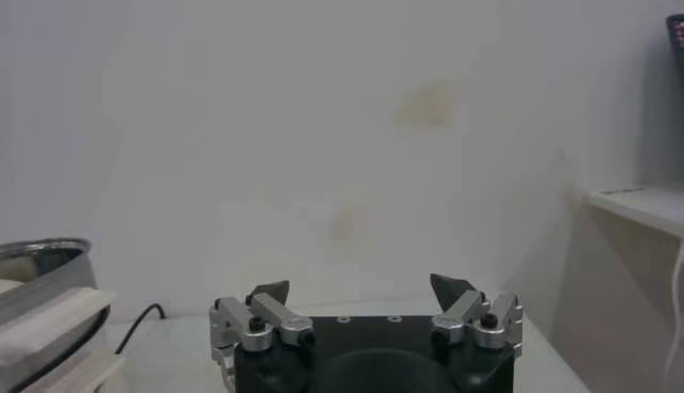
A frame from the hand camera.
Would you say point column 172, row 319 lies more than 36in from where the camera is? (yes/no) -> no
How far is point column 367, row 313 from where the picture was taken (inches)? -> About 23in from the camera.
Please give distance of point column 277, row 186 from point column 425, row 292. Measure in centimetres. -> I'd say 31cm.
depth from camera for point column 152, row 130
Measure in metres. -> 0.56m.
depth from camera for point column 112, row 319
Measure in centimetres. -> I'd say 65cm.
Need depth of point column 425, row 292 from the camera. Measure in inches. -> The depth is 24in.
